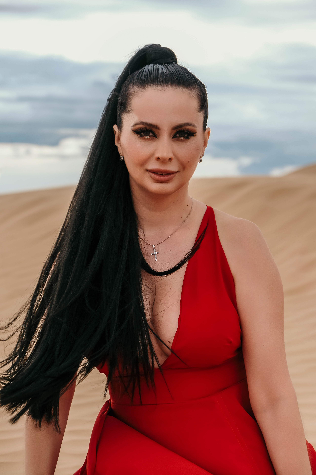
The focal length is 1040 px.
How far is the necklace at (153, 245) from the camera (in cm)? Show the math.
Edge pixels: (192, 198), (150, 255)
True span ≈ 12.6 cm
Span in the image = sqrt((192 - 150)^2 + (255 - 198)^2) = 71 px
Depth = focal length * true span / span in the image = 1040 * 12.6 / 71 = 184.6 cm
